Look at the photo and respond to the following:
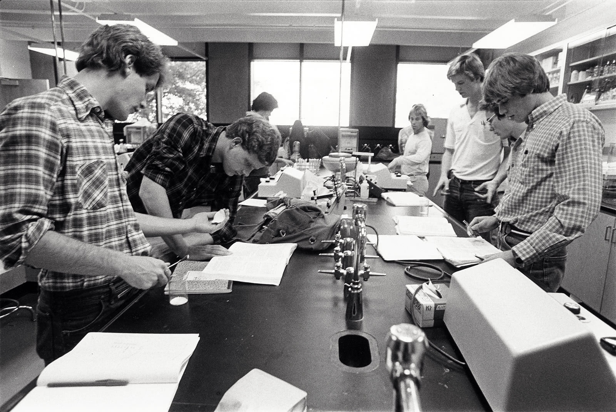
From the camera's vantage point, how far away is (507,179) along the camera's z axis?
2.01m

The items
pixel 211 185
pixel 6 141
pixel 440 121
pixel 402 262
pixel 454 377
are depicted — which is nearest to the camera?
pixel 454 377

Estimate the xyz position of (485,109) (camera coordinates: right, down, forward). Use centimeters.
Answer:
(123, -67, 269)

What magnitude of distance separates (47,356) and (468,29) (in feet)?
25.6

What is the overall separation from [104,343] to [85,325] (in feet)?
1.42

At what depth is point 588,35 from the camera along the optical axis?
414 centimetres

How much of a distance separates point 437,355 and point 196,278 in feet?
2.55

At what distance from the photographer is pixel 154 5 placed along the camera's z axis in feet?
20.7

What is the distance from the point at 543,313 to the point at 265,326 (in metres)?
0.65

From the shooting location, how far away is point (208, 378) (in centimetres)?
82

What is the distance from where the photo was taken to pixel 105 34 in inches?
52.9

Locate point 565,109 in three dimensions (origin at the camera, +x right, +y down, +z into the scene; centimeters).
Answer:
(103, -39, 156)

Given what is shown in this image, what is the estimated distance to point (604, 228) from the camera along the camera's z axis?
119 inches

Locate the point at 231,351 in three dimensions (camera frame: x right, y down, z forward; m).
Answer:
(-0.18, 0.34, 0.92)

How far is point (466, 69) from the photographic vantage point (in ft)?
8.96

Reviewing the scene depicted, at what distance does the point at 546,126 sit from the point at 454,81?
4.52 feet

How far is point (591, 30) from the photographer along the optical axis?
4.48 metres

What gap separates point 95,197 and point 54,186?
125 millimetres

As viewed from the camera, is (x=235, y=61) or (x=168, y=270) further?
(x=235, y=61)

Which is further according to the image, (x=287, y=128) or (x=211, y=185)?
(x=287, y=128)

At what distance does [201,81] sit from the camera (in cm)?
829

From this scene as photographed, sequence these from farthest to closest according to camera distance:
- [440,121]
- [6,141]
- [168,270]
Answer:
[440,121] > [168,270] > [6,141]

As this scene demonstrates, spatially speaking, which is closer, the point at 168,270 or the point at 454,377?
the point at 454,377
